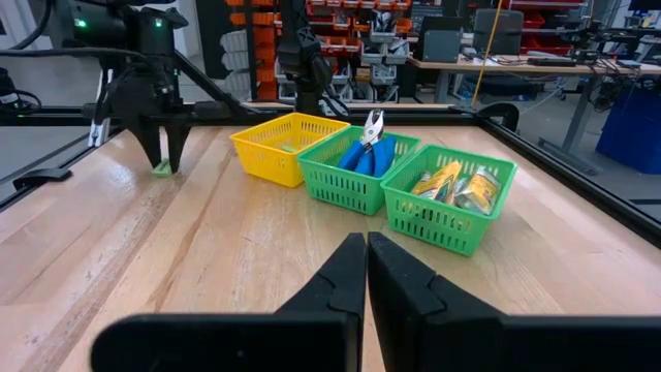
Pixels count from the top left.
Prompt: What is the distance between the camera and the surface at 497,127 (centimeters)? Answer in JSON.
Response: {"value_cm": 67.3}

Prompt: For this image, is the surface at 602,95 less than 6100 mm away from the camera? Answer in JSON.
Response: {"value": true}

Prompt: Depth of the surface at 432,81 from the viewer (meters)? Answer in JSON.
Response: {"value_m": 2.809}

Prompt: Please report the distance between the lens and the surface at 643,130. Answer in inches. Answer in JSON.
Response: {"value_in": 98.8}

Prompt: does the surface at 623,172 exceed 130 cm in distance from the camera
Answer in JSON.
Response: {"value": true}

